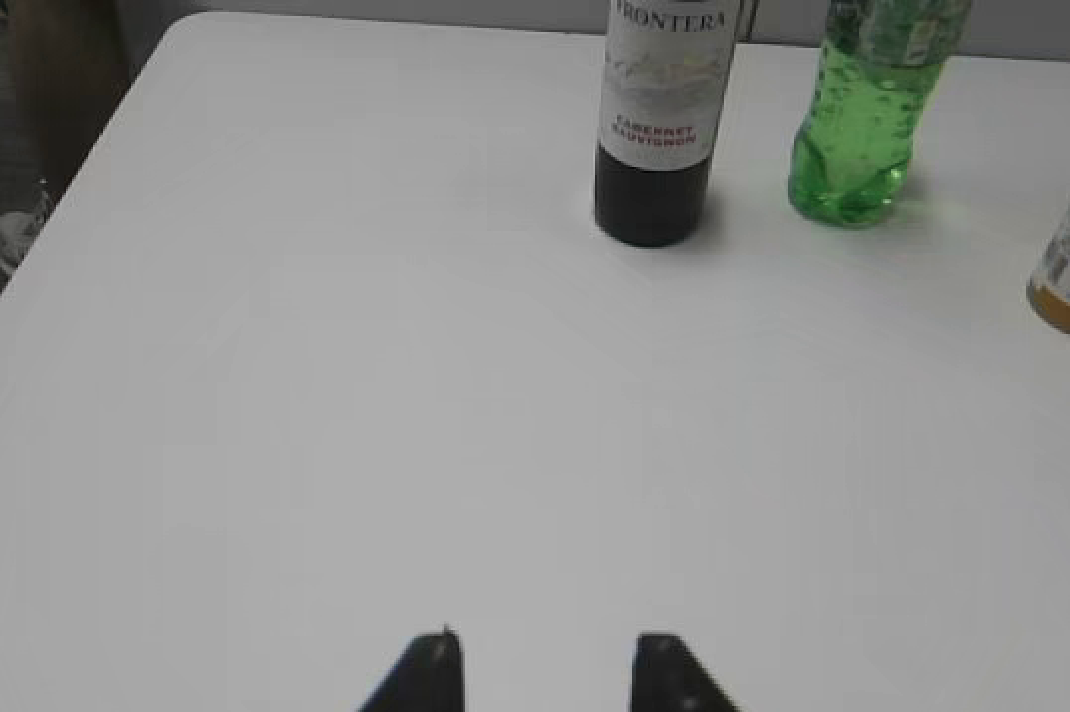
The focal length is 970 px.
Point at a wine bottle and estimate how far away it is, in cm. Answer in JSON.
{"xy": [659, 110], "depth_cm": 46.7}
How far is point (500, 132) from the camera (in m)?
0.606
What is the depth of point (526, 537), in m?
0.409
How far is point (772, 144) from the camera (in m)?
0.595
